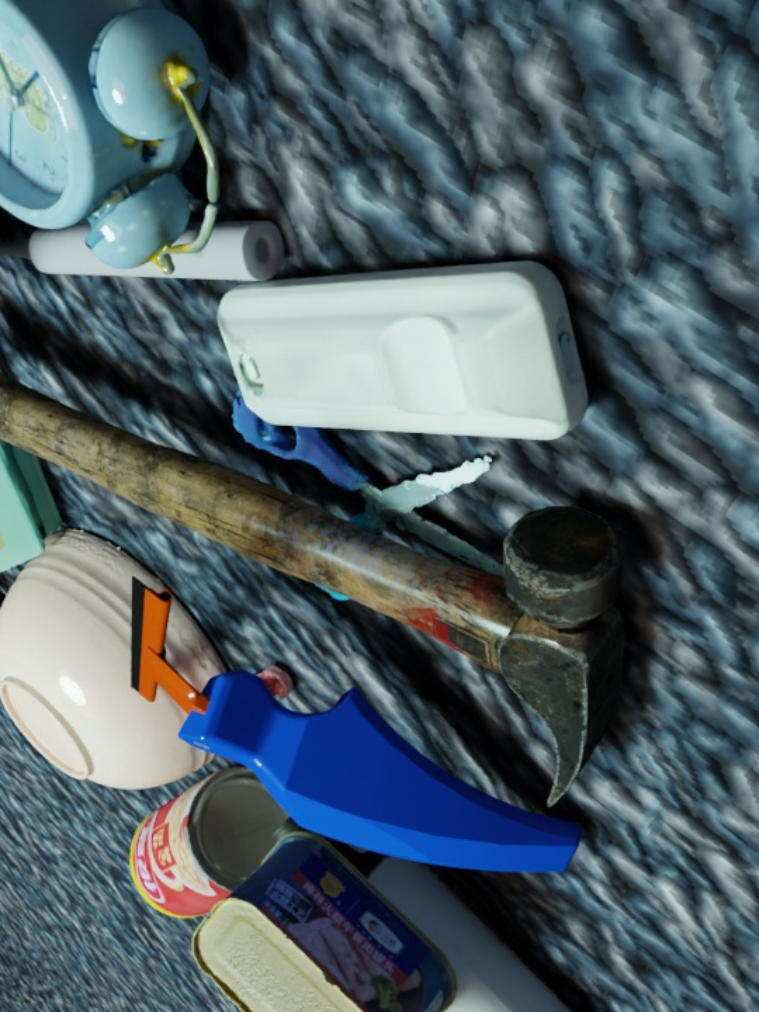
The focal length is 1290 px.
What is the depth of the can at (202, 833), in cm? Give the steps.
Opposite edges: (141, 895), (266, 790)
Real size ≈ 9.0 cm
Size in the image = sqrt((266 - 141)^2 + (895 - 790)^2) = 163 px
Distance = focal length * real size / size in the image = 1290 * 9.0 / 163 = 71.2 cm
